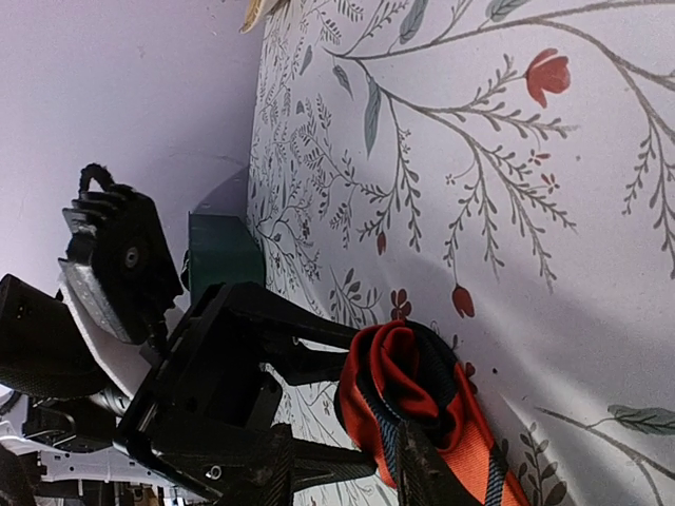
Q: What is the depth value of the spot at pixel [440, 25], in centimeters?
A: approximately 11 cm
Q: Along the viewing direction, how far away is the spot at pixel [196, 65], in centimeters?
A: approximately 45 cm
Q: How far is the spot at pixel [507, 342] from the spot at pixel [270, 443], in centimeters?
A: approximately 7 cm
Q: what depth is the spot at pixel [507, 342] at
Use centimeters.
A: approximately 10 cm
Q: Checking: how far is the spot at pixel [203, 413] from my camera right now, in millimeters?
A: approximately 137 mm
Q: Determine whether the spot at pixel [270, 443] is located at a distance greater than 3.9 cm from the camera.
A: yes
